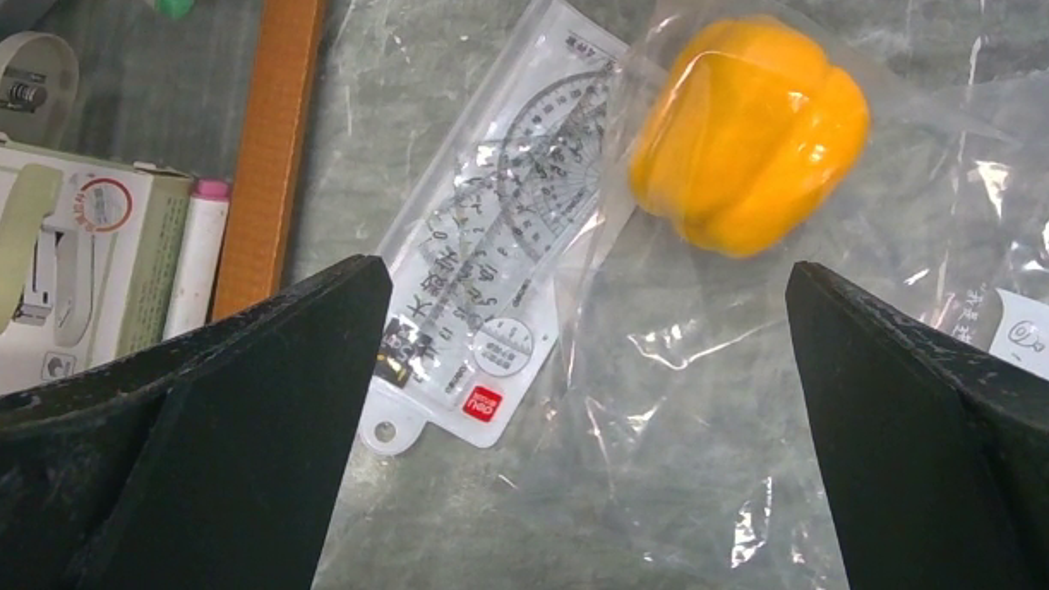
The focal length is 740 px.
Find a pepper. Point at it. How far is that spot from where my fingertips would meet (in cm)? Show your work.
Where the fingertips would meet: pixel (584, 273), depth ~ 14.9 cm
Pepper: pixel (755, 129), depth ~ 25.5 cm
Forward = object depth - fingertip depth = 25.5 - 14.9 = 10.6 cm
Right of the fingertips ~ 5.4 cm
Down from the fingertips ~ -3.7 cm
Straight-line distance = sqrt(forward**2 + right**2 + down**2) = sqrt(10.6**2 + 5.4**2 + (-3.7)**2) = 12.5 cm
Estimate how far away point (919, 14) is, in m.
0.335
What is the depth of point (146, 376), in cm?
8.6
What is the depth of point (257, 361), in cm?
9.7
